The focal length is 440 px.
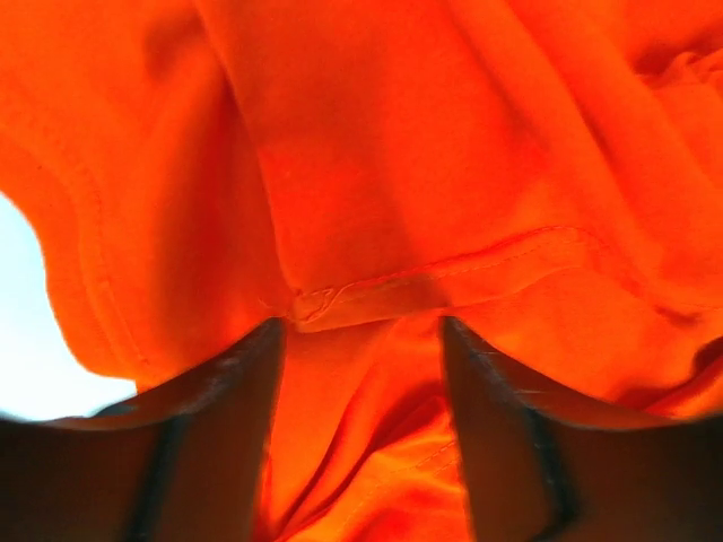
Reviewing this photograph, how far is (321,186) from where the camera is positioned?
0.136 meters

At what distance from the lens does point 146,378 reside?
144 millimetres

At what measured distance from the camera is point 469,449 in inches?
4.66

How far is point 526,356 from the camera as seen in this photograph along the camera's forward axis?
6.28 inches

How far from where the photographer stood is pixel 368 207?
0.448 ft

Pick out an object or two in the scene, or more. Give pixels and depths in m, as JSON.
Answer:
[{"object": "stitched hem", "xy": [451, 282], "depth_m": 0.142}]

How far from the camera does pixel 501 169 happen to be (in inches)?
5.34

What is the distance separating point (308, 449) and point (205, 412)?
90 millimetres

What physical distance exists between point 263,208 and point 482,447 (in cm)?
9.3

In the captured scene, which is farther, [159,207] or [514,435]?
[159,207]

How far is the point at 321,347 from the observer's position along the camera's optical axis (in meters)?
0.152

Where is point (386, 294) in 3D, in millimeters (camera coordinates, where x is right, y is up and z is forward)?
(8, -6, 144)

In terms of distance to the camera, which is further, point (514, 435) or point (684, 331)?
point (684, 331)

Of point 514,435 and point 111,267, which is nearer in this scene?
point 514,435

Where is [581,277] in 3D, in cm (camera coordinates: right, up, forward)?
(7.9, -0.1, 15.6)

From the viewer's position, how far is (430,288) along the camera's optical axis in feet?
0.468

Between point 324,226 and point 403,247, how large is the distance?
0.026 m
